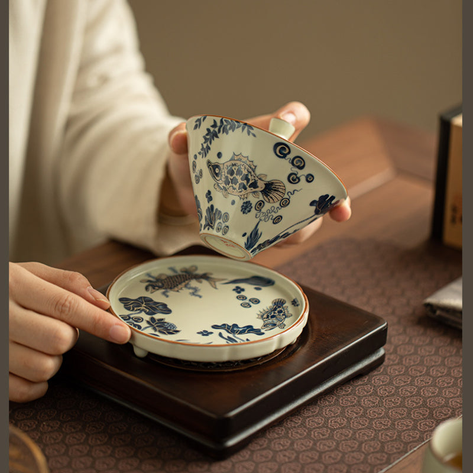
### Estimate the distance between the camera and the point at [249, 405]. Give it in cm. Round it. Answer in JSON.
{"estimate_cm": 53}

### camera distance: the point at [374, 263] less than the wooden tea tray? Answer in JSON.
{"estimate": false}

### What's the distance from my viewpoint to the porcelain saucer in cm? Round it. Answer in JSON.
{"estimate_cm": 59}

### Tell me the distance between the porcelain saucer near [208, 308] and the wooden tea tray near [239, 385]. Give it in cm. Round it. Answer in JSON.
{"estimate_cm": 7}

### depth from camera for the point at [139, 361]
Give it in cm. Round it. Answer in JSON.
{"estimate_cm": 55}

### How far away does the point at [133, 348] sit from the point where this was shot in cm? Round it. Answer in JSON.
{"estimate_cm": 56}

